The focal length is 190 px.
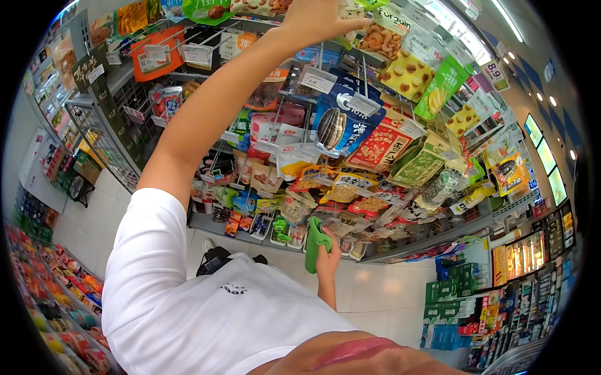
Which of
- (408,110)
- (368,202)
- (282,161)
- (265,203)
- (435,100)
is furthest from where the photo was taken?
(265,203)

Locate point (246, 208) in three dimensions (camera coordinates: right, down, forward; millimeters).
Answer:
(-301, 115, 1146)

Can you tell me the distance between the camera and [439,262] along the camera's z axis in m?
1.747

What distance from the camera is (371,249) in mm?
1571

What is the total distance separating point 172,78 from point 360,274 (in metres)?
2.012

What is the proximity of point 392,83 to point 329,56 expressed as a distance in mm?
180

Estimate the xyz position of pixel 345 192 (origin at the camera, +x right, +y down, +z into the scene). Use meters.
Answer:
(0.206, 0.012, 0.781)

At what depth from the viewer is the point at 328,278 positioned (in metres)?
0.462

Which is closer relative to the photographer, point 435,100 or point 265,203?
point 435,100

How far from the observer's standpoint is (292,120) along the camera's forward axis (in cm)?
62.3

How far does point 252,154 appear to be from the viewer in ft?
2.385

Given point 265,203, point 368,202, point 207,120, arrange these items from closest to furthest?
point 207,120 < point 368,202 < point 265,203

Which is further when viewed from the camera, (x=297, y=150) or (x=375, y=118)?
(x=297, y=150)

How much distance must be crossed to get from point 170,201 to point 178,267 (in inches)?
3.27

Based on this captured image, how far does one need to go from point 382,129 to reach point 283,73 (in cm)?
28.2

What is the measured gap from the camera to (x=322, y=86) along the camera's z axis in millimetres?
304

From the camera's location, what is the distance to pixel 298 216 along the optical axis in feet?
3.471

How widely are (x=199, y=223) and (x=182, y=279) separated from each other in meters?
1.315

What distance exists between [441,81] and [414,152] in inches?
9.15

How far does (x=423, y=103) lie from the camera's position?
1.154 ft

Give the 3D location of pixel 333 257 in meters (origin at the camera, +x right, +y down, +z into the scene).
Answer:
(0.100, 0.180, 0.481)

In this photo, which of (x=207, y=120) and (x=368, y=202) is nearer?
(x=207, y=120)

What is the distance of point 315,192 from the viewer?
33.95 inches
